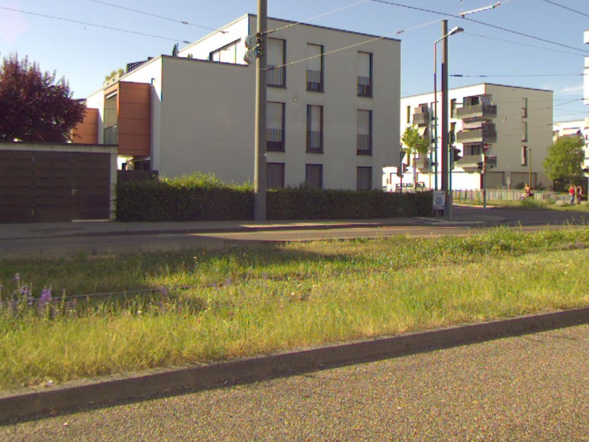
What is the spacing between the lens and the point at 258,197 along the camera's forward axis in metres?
24.5

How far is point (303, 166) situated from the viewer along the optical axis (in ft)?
101

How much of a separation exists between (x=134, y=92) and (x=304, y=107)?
8.43m

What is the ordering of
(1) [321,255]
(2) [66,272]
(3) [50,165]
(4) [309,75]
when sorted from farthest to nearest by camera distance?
(4) [309,75] > (3) [50,165] > (1) [321,255] > (2) [66,272]

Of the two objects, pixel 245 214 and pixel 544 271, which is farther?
pixel 245 214

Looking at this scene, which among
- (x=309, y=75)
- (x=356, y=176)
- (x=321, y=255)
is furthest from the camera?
(x=356, y=176)

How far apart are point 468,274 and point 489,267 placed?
6.03 feet

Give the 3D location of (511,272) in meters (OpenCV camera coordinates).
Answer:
(2.94, 0.67, 8.73)

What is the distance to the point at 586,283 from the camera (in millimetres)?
7953

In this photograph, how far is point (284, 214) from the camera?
25605 mm

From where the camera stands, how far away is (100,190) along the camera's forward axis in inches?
860

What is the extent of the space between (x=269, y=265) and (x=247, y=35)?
1539 centimetres

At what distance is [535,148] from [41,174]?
71.4 m

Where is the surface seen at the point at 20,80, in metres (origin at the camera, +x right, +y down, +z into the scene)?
(-12.01, -5.86, 26.56)

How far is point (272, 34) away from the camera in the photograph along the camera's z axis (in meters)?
29.5

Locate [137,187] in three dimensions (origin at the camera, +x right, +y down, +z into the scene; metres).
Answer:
(-5.61, -1.15, 22.06)

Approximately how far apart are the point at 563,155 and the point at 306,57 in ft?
149

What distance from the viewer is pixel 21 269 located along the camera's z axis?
9292 mm

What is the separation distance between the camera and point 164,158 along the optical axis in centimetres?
2661

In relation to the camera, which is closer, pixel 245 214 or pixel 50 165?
pixel 50 165

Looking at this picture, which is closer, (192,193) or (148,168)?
(192,193)

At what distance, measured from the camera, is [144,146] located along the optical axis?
27.3 m

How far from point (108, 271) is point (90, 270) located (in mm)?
459
